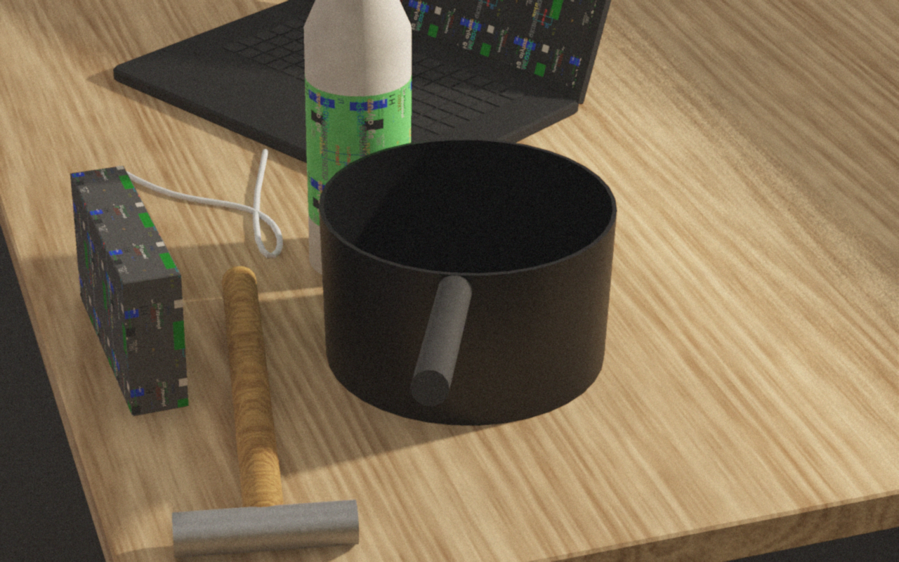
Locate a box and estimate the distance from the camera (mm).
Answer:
[130,290], 1344 mm

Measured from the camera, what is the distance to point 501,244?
1532mm

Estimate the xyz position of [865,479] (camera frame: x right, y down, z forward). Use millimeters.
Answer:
(264, 126, 1338)

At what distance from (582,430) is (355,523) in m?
0.197

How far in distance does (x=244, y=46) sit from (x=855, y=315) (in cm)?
65.3

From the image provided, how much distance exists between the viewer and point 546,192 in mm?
1496

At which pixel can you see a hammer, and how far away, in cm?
(258, 457), 130.5 cm

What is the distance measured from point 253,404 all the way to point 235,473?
0.161 feet

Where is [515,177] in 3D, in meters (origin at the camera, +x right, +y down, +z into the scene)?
(0.047, -0.074, 1.504)

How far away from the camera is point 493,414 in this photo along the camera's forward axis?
54.46 inches

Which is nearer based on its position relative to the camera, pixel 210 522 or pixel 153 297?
pixel 210 522

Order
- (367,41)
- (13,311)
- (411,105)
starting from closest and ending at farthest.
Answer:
1. (367,41)
2. (411,105)
3. (13,311)

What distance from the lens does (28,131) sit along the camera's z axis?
1.766 metres

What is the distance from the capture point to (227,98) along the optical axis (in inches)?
70.87

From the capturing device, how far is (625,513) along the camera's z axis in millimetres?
1303

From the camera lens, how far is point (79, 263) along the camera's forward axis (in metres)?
1.503

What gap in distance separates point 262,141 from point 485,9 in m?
0.253

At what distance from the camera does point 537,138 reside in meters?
1.767

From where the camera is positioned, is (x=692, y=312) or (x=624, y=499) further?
(x=692, y=312)
